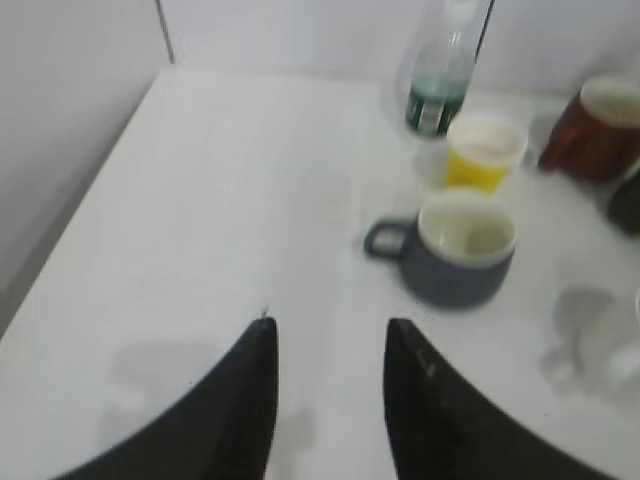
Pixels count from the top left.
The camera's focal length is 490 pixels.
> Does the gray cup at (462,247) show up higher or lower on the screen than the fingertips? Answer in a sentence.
In the photo, the gray cup at (462,247) appears higher than the fingertips.
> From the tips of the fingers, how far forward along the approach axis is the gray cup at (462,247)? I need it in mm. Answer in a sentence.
Along the gripper's pointing direction, the gray cup at (462,247) lies ahead of the fingertips by 305 mm.
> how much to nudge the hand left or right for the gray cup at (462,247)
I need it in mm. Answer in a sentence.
The lateral move that lines the hand up with the gray cup at (462,247) is 123 mm to the right.
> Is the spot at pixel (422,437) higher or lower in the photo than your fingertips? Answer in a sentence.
The spot at pixel (422,437) is lower in the photo.
